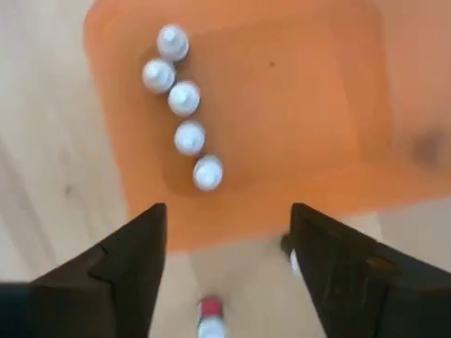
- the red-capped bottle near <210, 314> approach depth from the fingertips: 6.6 cm
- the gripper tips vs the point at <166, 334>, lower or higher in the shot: higher
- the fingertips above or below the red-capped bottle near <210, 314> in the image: above
